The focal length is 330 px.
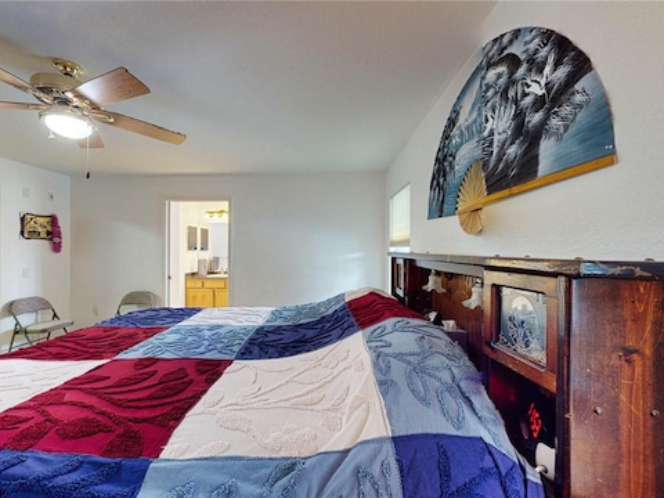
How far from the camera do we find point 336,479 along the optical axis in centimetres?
69

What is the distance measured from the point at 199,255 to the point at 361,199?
11.3 feet

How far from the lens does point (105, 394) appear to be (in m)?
1.02

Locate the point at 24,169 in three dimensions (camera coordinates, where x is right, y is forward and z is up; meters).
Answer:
(-3.58, 3.60, 0.92)

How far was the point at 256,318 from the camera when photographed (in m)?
2.12

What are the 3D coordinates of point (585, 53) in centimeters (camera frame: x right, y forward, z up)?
(63, 86, 49)

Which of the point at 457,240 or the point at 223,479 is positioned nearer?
the point at 223,479

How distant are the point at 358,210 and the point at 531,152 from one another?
122 inches

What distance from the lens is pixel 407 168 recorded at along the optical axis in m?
2.85

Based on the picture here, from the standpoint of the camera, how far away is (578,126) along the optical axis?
0.86 meters

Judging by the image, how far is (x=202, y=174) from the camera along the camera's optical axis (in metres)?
4.08

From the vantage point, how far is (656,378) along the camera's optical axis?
66cm

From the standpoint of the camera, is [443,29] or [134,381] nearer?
[134,381]

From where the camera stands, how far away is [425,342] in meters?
1.07

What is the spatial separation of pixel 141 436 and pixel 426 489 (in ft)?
2.29

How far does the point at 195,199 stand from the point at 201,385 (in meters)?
3.49

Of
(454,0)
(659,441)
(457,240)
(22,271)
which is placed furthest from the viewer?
(22,271)

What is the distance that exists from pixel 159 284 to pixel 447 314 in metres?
3.80

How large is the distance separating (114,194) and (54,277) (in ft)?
4.30

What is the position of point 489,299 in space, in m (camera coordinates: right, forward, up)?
(0.42, 0.91, -0.14)

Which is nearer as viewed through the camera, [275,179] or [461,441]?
[461,441]

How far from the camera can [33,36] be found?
1335 mm

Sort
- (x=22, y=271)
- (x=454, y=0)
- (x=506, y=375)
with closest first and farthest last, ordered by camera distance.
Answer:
(x=506, y=375) → (x=454, y=0) → (x=22, y=271)
